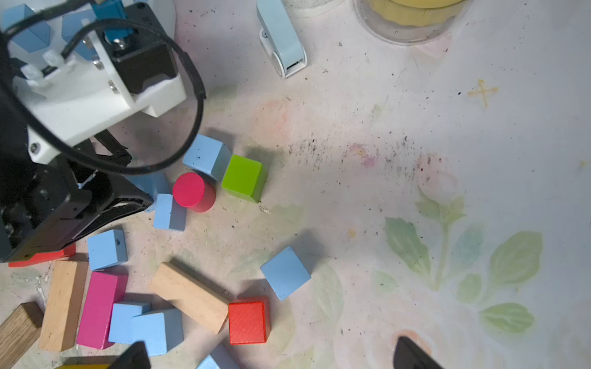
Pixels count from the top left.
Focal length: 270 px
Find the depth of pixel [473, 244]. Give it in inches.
Roughly 9.7in.
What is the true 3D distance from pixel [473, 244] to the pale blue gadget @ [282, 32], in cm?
Roughly 24.3cm.
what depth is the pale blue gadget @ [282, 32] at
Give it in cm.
Roughly 25.6cm.
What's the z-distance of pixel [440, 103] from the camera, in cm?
Roughly 27.7cm.
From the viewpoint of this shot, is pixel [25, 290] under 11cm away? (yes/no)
No.
